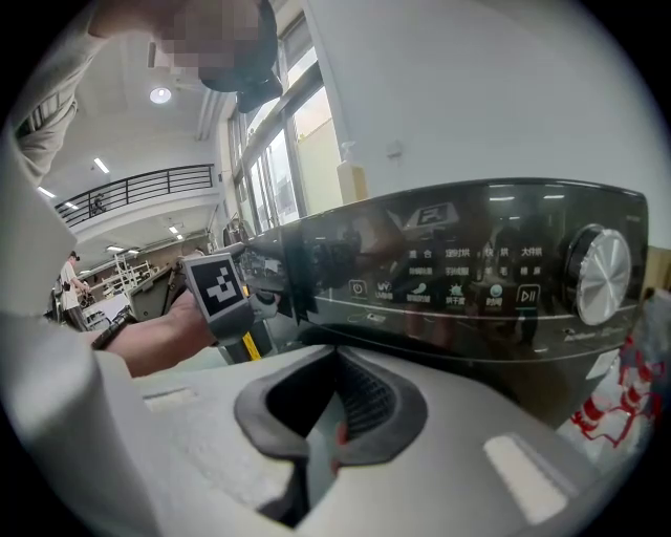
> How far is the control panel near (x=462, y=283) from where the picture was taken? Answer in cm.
approximately 9.2 cm
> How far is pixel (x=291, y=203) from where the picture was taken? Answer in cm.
approximately 201.1 cm
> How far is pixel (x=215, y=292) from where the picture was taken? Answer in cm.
approximately 11.7 cm
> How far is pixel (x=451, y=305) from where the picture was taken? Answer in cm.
approximately 9.9 cm
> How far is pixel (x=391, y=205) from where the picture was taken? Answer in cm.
approximately 11.0 cm
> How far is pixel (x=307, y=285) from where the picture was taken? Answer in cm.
approximately 18.6 cm
